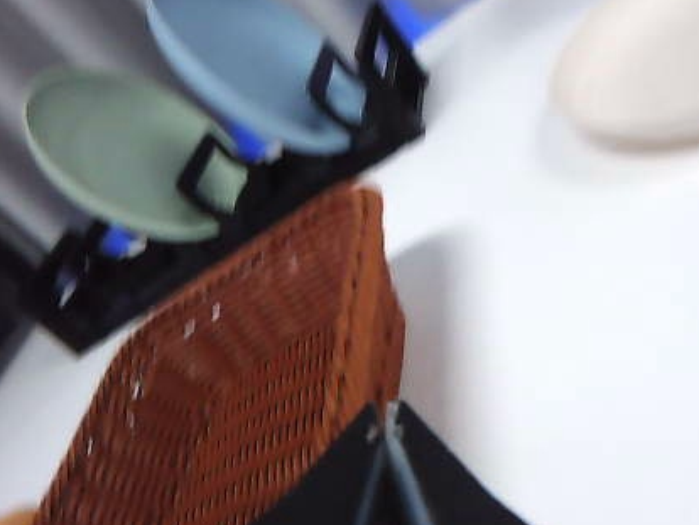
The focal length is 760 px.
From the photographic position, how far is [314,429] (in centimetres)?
36.7

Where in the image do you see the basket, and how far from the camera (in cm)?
(230,399), 45.2 cm

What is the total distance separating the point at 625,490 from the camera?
248 mm

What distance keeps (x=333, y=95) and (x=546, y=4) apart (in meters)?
0.190

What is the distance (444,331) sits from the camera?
1.253ft

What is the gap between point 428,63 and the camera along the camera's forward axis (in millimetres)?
719

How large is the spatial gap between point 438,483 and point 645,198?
291 mm

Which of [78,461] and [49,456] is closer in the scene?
[78,461]

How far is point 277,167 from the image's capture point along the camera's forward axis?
0.726 metres

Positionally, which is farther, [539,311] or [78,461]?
[78,461]

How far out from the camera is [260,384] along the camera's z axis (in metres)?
0.439

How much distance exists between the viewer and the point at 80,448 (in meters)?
0.396

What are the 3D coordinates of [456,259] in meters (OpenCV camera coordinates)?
(0.060, -0.002, 0.426)

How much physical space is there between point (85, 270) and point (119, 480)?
1.259 ft

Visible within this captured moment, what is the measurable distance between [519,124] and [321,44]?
231 mm

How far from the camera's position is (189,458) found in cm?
43.1

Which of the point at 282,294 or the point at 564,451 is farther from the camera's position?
the point at 282,294

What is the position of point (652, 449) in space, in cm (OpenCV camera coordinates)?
(10.2, 6.3, 25.2)
